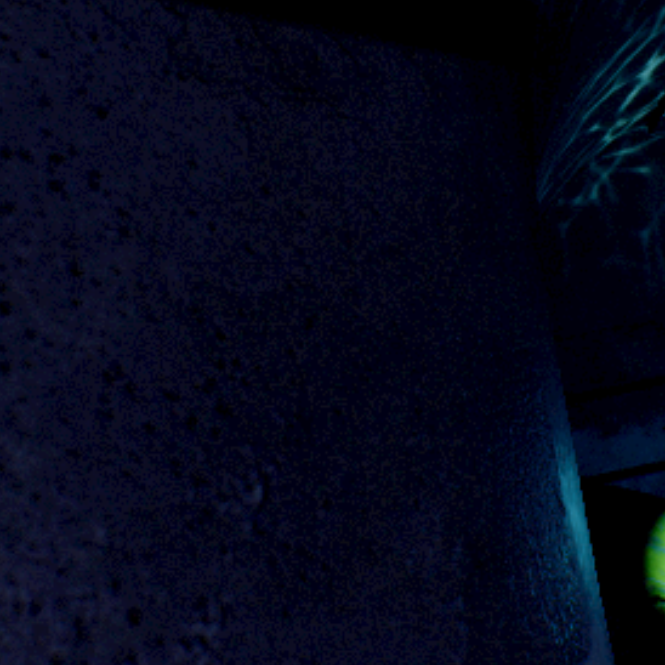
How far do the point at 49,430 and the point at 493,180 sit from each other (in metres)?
0.67

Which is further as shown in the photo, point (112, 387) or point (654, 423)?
point (654, 423)

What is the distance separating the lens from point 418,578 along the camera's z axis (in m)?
0.74

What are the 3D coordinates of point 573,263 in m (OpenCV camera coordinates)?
(2.59, -0.76, 8.05)

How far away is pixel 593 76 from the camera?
4281mm

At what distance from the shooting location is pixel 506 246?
1029 millimetres

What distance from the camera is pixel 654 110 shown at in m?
6.31

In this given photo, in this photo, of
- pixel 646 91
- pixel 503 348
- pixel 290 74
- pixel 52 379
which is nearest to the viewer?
pixel 52 379

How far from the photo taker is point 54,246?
566 millimetres

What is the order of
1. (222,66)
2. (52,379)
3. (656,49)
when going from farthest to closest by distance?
(656,49) > (222,66) > (52,379)

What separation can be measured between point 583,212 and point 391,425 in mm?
7501

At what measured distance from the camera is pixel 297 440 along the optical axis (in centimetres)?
68

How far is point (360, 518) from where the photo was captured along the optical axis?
71 cm

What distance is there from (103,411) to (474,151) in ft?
1.94

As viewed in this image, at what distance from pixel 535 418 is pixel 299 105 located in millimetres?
536

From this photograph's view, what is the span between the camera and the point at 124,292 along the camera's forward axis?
596 millimetres

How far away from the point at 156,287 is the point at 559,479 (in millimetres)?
665

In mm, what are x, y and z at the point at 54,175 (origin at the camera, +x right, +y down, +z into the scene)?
(-193, -116, 568)

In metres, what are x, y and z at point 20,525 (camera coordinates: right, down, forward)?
(-0.19, 0.11, 0.55)

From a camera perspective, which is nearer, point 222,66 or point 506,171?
point 222,66

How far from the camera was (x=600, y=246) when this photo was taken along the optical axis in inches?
312

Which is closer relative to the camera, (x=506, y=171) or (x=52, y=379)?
(x=52, y=379)

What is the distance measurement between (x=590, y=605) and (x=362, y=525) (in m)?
0.64
